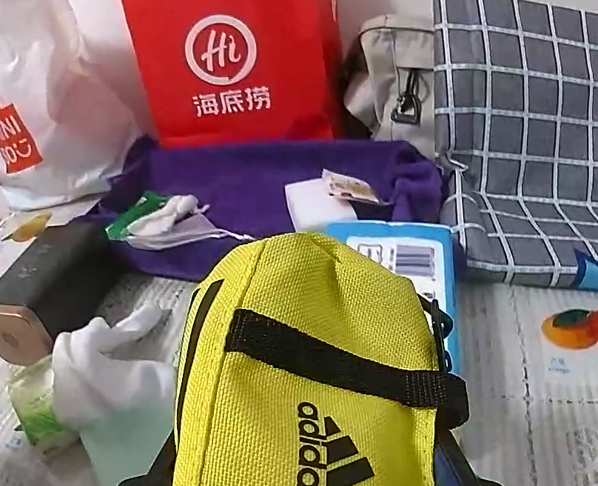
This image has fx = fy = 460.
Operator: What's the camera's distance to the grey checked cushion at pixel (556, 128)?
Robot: ~15.6 inches
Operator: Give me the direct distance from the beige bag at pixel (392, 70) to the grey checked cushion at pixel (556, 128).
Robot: ~7.4 inches
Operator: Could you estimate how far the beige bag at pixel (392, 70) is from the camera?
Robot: ~19.0 inches
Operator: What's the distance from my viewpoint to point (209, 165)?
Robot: ~21.6 inches
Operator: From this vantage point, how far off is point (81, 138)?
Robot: ~20.3 inches
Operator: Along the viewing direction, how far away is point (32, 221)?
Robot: ~21.9 inches
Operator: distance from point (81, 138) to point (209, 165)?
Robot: ~6.7 inches
